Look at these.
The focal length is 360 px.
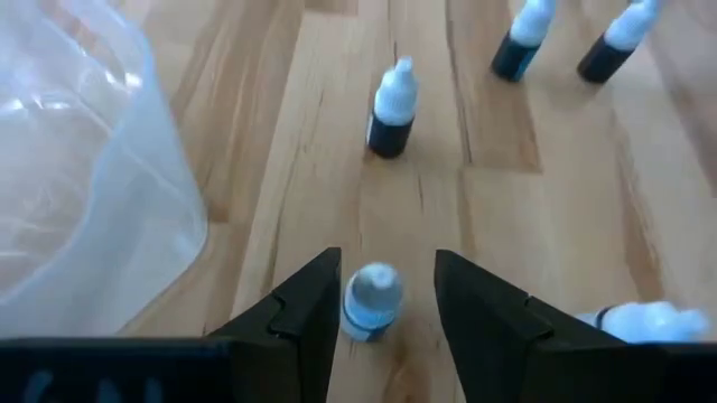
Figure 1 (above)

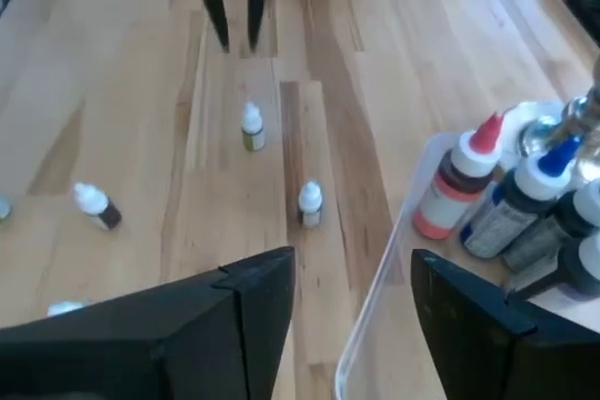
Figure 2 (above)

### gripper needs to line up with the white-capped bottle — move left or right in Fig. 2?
Left

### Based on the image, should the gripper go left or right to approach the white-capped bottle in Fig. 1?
Right

